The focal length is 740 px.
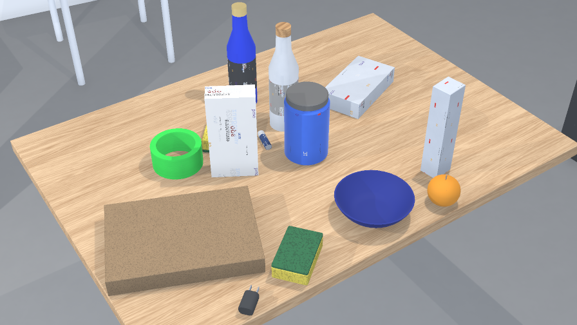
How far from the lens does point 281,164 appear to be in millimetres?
1448

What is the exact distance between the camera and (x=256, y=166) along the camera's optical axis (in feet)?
4.612

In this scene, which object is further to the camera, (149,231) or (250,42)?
(250,42)

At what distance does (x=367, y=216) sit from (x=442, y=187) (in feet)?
0.470

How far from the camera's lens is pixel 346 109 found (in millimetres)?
1563

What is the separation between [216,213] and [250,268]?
12.9cm

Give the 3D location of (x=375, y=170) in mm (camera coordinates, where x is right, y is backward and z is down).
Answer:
(162, -1371, 15)

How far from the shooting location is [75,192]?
1.386 metres

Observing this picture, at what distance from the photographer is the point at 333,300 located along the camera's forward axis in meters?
2.105

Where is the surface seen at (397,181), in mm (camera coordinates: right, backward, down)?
(201, -1356, 35)

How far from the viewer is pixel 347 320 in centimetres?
205.0

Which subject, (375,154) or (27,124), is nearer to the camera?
(375,154)

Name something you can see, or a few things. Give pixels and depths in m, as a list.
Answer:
- box [232,130]: 1.348 m
- sponge [297,255]: 1.219 m
- bottle [281,74]: 1.439 m

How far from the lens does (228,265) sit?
120.5 cm

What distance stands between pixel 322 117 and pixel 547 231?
123.8 cm

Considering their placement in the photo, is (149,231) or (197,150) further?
(197,150)

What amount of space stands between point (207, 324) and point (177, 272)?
9.9 cm

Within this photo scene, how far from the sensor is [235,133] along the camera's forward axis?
53.22 inches
